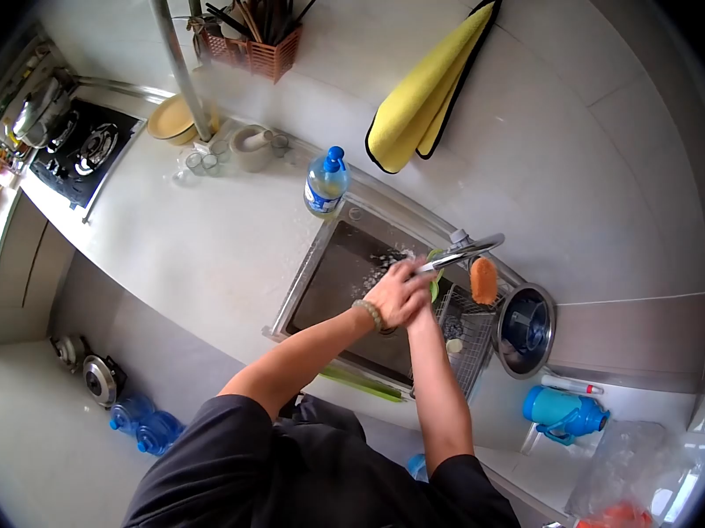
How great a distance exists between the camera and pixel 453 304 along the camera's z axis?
0.861 metres

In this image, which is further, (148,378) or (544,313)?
(148,378)

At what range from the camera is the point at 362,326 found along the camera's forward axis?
1.488 ft

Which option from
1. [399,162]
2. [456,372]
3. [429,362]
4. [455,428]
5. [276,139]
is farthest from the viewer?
[456,372]

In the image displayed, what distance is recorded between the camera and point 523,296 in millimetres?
815

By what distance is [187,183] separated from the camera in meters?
0.646

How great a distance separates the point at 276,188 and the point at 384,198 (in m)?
0.305

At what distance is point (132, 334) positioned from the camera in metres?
1.158

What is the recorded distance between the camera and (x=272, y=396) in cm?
31.5

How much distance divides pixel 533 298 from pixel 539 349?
7.24 inches

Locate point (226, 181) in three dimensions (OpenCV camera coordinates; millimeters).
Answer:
(-355, -239, 689)

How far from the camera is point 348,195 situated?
2.478 feet

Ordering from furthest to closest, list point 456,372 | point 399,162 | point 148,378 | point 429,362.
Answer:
point 148,378 → point 456,372 → point 399,162 → point 429,362

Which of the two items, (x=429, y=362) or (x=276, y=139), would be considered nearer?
(x=429, y=362)

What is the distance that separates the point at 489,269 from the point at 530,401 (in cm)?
63.1

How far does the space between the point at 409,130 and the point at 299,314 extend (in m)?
0.649

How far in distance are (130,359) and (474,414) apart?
1.846m

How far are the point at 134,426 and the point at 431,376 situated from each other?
1421 millimetres

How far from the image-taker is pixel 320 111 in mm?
618

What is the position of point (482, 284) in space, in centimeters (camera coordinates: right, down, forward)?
(31.0, 4.6, 59.5)

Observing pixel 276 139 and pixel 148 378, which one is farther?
pixel 148 378

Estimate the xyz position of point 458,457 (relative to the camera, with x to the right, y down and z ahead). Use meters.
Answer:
(0.169, 0.300, 0.320)

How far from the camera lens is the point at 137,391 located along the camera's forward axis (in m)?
1.056
